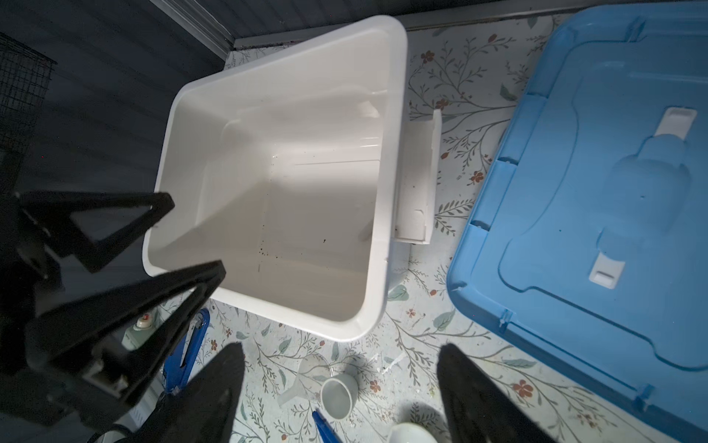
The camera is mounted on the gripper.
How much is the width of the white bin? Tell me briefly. 236 millimetres or so.
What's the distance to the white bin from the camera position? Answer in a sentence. It's roughly 458 millimetres from the lens.
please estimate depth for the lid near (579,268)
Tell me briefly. 241 millimetres.
